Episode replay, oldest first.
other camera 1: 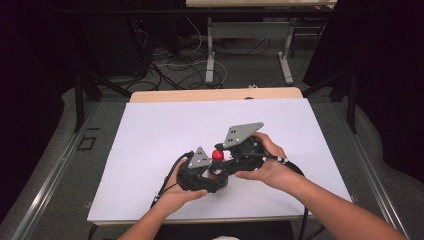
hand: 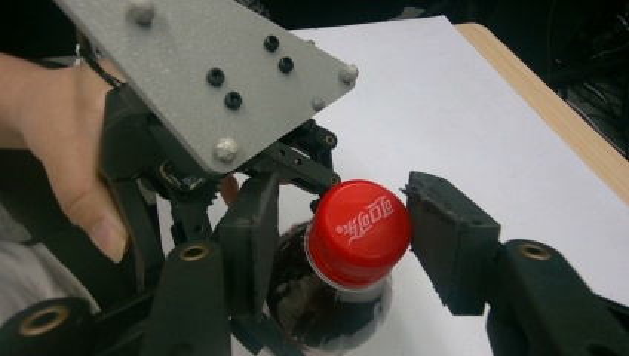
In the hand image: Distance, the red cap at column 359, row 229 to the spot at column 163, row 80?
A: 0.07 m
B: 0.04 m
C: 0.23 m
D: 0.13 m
A
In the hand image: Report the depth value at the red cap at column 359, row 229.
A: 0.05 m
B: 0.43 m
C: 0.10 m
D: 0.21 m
C
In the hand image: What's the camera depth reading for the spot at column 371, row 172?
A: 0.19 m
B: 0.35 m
B
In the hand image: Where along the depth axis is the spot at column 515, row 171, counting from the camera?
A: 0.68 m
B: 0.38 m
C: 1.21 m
B
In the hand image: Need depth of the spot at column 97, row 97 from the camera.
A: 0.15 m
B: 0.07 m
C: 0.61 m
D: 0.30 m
A
